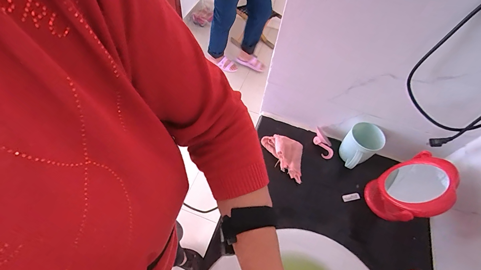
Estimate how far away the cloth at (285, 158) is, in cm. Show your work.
Edges: (264, 136), (300, 183)
True span ≈ 16.0 cm
Span in the image = sqrt((300 - 264)^2 + (183 - 136)^2) = 59 px
Focal length ≈ 250 px
Depth = focal length * true span / span in the image = 250 * 16.0 / 59 = 67.8 cm
